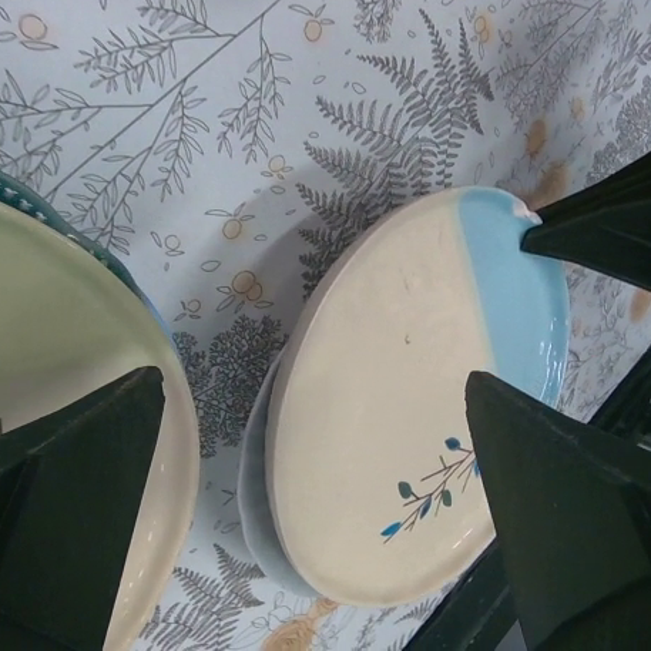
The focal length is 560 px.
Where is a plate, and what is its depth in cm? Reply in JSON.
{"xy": [435, 298], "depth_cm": 25.5}
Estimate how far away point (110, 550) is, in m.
0.114
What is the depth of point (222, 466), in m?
0.263
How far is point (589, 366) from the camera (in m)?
0.467
